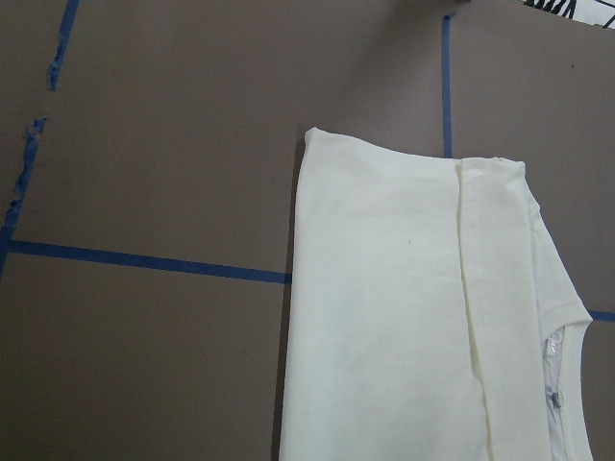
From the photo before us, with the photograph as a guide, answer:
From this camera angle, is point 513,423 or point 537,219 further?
point 537,219

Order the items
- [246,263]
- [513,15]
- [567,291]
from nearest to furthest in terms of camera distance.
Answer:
[246,263] → [567,291] → [513,15]

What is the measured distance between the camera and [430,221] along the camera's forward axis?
45.2 cm

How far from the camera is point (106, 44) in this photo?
418 millimetres

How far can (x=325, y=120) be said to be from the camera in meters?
0.459

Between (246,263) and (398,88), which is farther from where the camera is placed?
(398,88)

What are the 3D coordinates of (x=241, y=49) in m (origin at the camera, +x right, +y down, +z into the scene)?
(-0.067, -0.187, 0.454)

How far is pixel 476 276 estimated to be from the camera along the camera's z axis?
44.6 cm

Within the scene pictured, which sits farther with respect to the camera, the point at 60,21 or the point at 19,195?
the point at 60,21

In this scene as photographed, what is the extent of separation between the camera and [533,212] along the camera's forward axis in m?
0.483

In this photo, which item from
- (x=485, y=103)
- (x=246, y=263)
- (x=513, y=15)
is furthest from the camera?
(x=513, y=15)

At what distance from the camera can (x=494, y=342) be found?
1.413 ft

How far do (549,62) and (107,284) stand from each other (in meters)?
0.573

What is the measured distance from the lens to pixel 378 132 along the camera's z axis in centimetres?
47.2

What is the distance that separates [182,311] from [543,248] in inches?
14.65

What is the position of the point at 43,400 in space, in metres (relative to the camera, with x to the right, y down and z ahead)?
(-0.196, 0.124, 0.330)

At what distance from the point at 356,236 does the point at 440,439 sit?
7.69 inches

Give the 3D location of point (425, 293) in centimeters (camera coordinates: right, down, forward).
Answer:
(11.3, 5.8, 42.9)

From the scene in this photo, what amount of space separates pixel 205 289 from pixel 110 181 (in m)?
0.124

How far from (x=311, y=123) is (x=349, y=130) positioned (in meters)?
0.040

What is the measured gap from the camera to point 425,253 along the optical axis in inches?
17.39

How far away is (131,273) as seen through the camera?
14.54 inches
